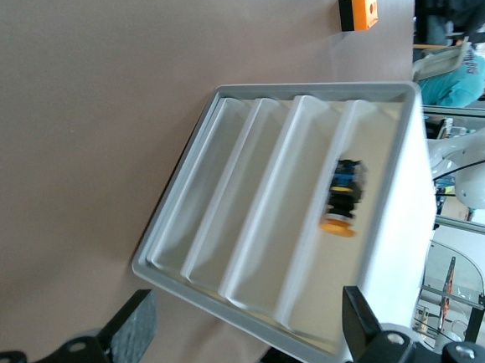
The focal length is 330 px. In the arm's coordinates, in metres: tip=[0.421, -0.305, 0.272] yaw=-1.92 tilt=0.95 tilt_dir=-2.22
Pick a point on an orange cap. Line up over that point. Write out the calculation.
Orange cap: pixel (337, 227)
Going straight down, the gripper lands at: (39, 187)
Error right in the picture ≈ 0.176 m
Error up in the picture ≈ -0.049 m
Picture right, in the arm's axes = (cos(yaw), sin(yaw)) = (cos(-1.92), sin(-1.92)) = (-0.342, -0.940)
Picture up, in the arm's axes = (-sin(yaw), cos(yaw)) = (0.940, -0.342)
Move = error right · picture right + error up · picture up = 0.176 · (-0.342, -0.940) + (-0.049) · (0.940, -0.342) = (-0.106, -0.149) m
Target = tip + move = (0.421, -0.305) + (-0.106, -0.149) = (0.315, -0.454) m
Distance to move = √((-0.106)² + (-0.149)²) = 0.183 m
Lined up before the move (within 0.02 m)? 0.183 ≥ 0.02, so no
